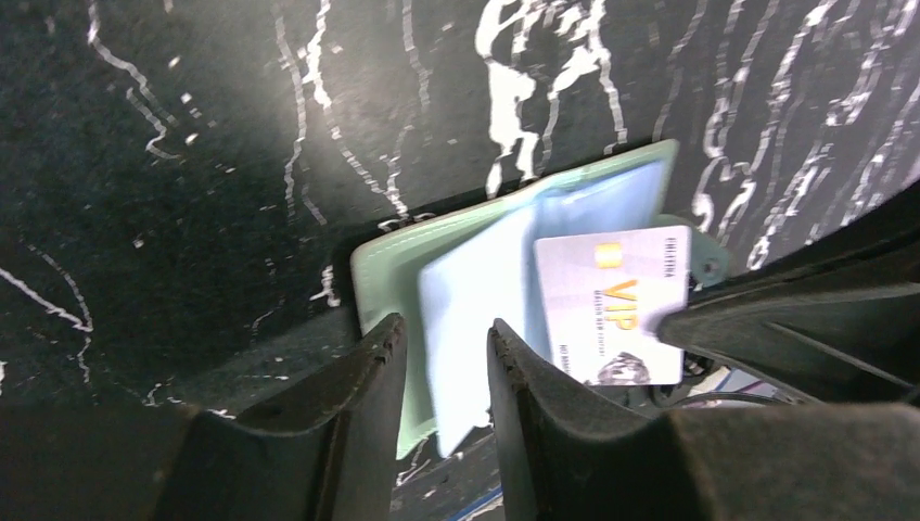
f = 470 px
(1) Guess how far the pale card printed VIP is from the lens.
Solution: Approx. 18.1 centimetres.
(2) More than 12 centimetres wide: is that true of the pale card printed VIP?
Solution: No.
